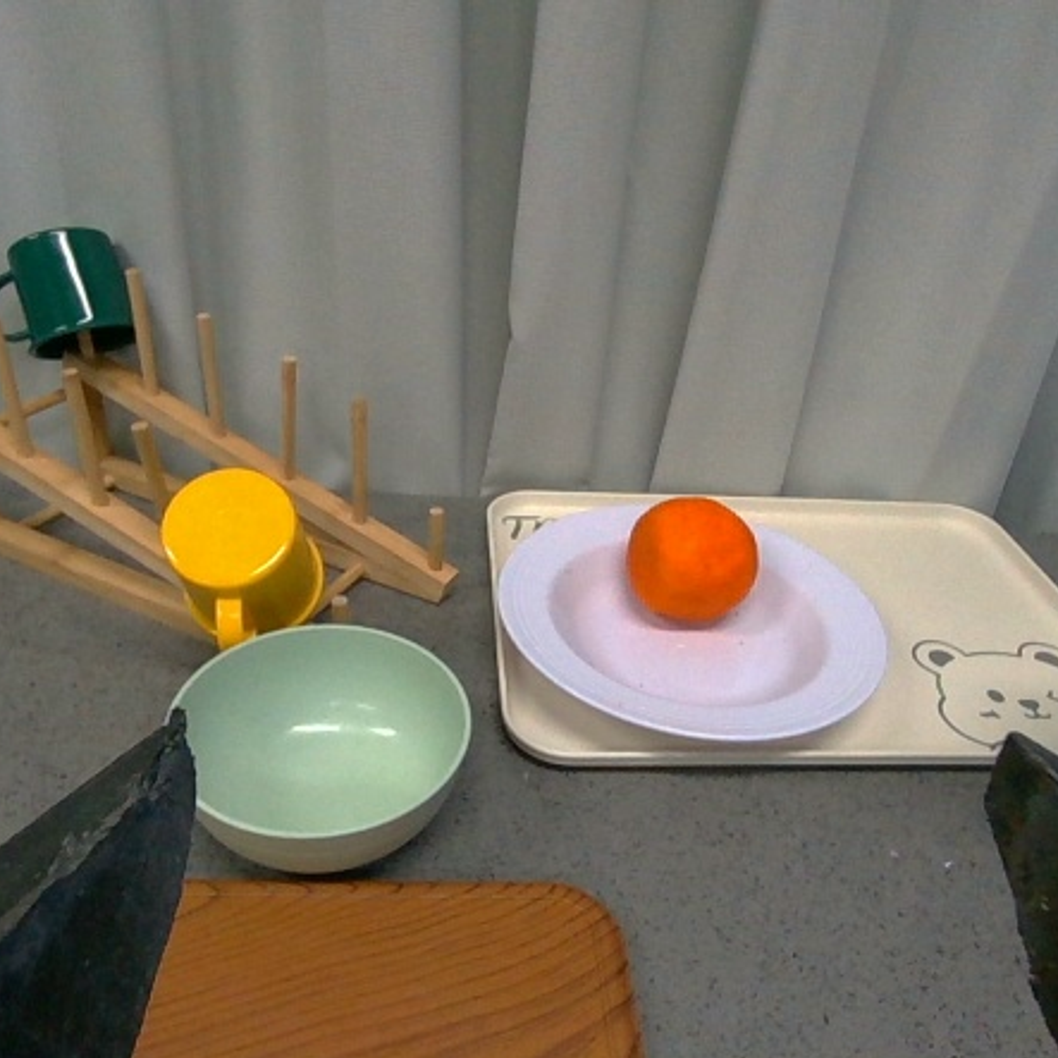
Width-wise, the orange located at (691, 560) comes in at 7.8 cm.
Comparing the wooden board located at (323, 1013) with the orange located at (691, 560), the nearer to the camera is the wooden board.
